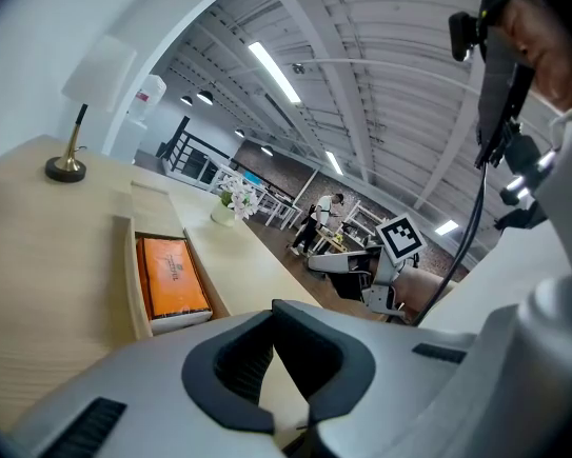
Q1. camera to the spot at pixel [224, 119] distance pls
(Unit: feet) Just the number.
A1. 15.2

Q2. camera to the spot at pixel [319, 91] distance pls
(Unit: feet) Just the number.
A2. 7.5

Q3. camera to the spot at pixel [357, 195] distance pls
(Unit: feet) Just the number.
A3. 15.1

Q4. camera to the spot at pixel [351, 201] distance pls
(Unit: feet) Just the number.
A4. 15.3

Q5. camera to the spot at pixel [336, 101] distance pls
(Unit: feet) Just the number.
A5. 7.6

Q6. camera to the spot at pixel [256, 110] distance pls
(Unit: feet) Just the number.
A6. 13.0

